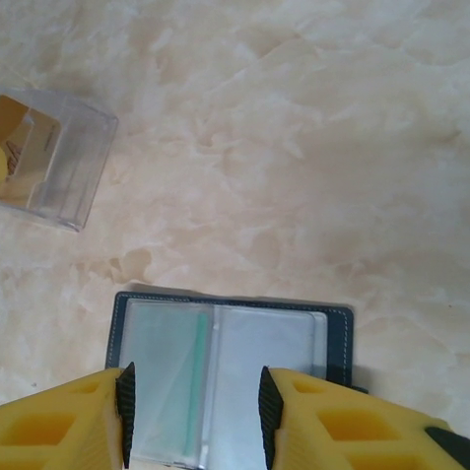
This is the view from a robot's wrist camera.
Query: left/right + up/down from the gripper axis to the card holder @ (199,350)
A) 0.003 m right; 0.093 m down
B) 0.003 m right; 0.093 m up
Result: A
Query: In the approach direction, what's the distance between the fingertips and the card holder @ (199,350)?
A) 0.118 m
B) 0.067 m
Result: A
